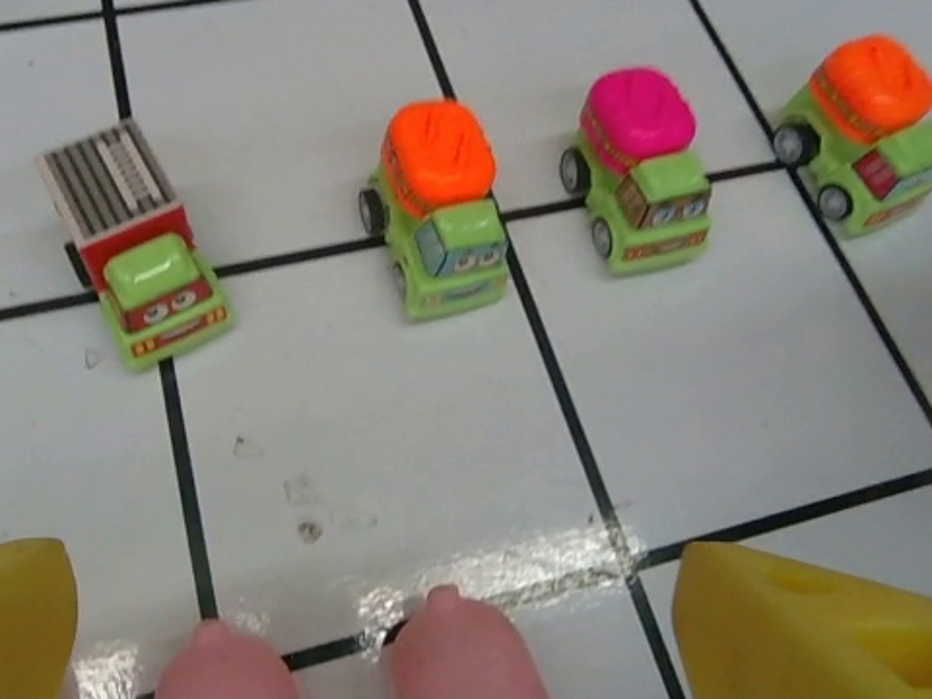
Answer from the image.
Someone told to hand over the right one of the orange-topped vehicle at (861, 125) and the pink pig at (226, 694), as seen in this photo, gives the orange-topped vehicle. Was that wrong?
Answer: no
Shifting the gripper to the camera's right: is that moving closer to the orange-topped vehicle?
Answer: yes
Assuming they are the same real size, which would fill less of this camera's frame, the pink pig or the orange-topped vehicle?
Answer: the orange-topped vehicle
If the orange-topped vehicle were moved to exactly where the pink pig is, would it look bigger in the photo?
Answer: yes
To drag a selection box from the center of the pink pig to the center of the orange-topped vehicle in top-origin pixel coordinates, would the y displacement be negative or positive?
Answer: negative
Which way should the camera turn, right or left, for the pink pig to leave the frame before whatever is at the centre of the current view does?
Answer: right
